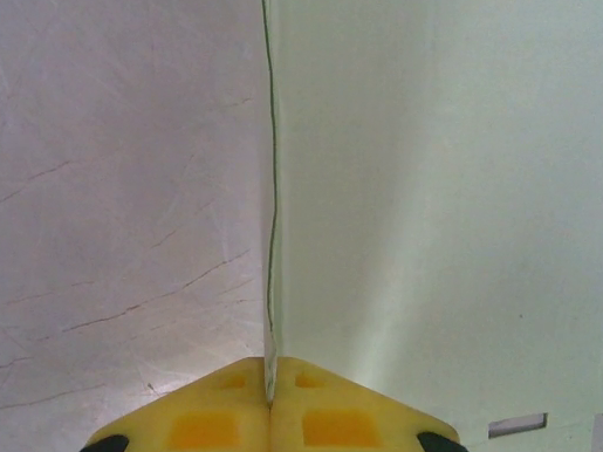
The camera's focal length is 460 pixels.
**Question:** Estimate the camera's range to point (94, 289). Give it in meters. Number only.
**Answer:** 0.098

**Question:** Estimate the camera's range to point (561, 200). Give it in meters. Number only.
**Answer:** 0.126

**Question:** Estimate the camera's range to point (458, 381). Give it in meters. Number only.
**Answer:** 0.128

**Question:** Estimate the camera's range to point (525, 395). Give it in meters. Number only.
**Answer:** 0.136

**Question:** Estimate the camera's range to point (245, 289). Give it in meters. Number only.
**Answer:** 0.108

**Question:** Estimate the camera's range to point (293, 135). Give it in meters. Number only.
**Answer:** 0.102

